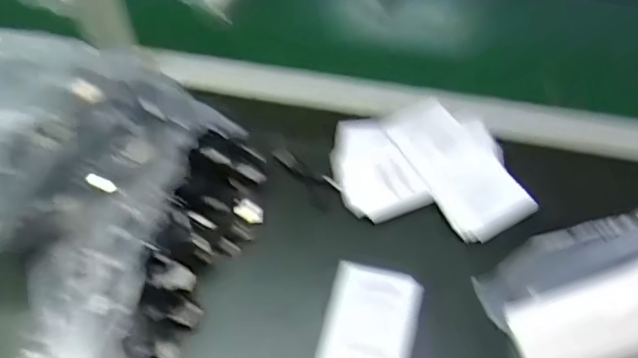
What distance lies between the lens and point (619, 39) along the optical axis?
41.7 centimetres

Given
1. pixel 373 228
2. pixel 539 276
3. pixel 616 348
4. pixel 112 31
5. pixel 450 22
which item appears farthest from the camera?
pixel 450 22

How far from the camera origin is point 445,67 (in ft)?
2.04

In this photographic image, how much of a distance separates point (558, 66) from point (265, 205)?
0.940 ft

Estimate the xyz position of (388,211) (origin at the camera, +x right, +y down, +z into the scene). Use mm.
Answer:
(55, 26, 444)

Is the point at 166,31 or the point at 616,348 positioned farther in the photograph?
the point at 166,31

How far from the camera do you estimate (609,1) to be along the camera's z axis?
16.89 inches

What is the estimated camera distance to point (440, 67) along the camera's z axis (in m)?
0.62

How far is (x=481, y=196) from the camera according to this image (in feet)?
1.48

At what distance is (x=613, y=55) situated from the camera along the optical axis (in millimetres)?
424

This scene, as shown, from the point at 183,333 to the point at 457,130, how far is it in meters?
0.28

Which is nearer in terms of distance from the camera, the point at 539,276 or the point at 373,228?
the point at 539,276

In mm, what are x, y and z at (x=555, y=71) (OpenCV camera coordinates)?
(212, -97, 501)

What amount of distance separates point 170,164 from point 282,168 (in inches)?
3.97

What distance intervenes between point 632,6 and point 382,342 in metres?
0.30

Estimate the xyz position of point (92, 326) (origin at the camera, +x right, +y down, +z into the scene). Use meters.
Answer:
(-0.139, 0.090, 0.343)

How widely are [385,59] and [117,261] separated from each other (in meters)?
0.42

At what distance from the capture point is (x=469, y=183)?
1.512ft

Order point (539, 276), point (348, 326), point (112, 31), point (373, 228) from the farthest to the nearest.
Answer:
point (112, 31) > point (373, 228) > point (348, 326) > point (539, 276)

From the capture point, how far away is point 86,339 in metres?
0.34

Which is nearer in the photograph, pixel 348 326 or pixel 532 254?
pixel 532 254

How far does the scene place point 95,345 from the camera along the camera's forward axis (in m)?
0.34

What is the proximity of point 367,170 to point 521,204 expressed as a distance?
0.407ft
